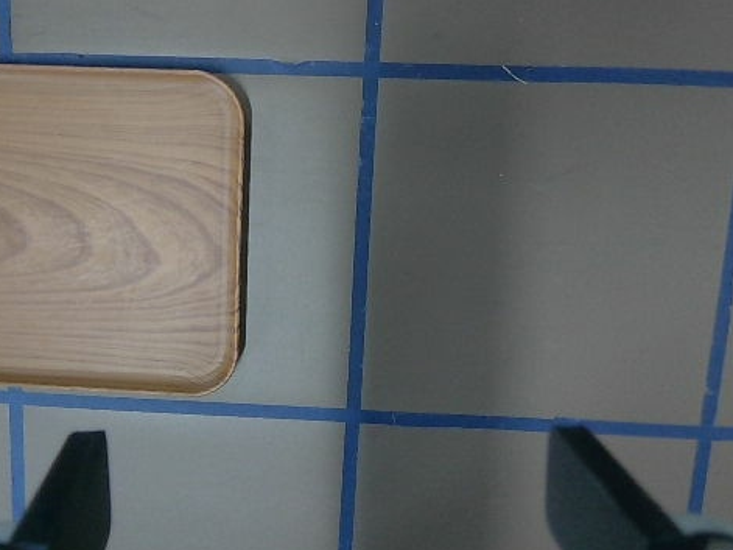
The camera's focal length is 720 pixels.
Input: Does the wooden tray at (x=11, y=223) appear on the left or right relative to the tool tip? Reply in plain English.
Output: To line up with the wooden tray at (x=11, y=223), the gripper must shift left.
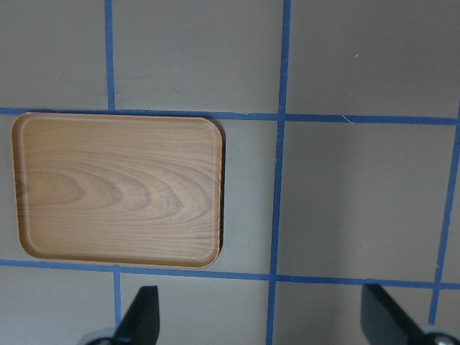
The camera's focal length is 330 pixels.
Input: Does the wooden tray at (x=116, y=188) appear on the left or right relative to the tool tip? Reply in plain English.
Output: To line up with the wooden tray at (x=116, y=188), the gripper must shift left.
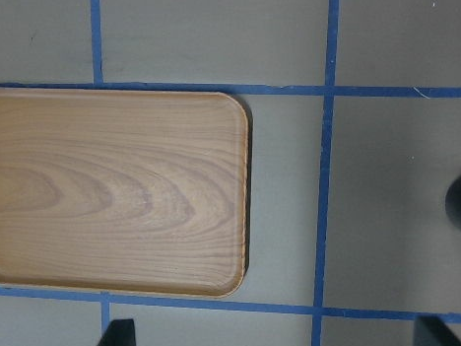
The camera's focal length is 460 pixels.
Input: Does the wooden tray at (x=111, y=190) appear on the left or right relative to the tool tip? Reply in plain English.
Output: To line up with the wooden tray at (x=111, y=190), the gripper must shift left.
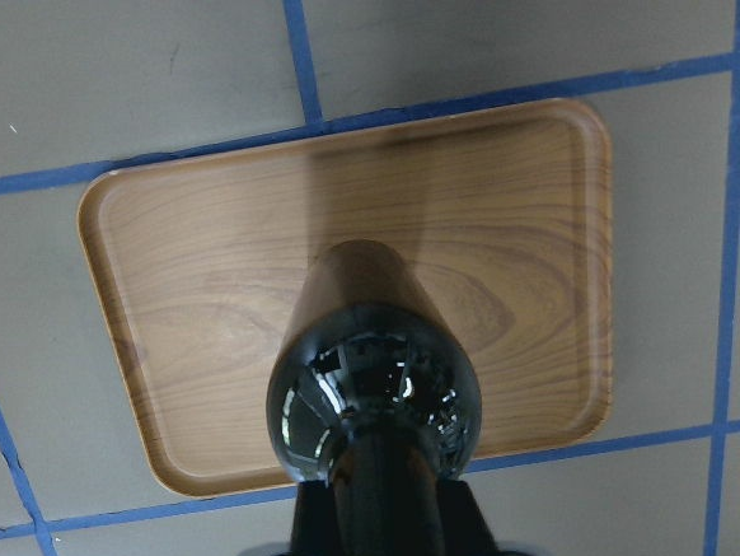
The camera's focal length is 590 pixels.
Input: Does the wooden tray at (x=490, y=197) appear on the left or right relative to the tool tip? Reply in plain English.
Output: To line up with the wooden tray at (x=490, y=197), the gripper must shift right.
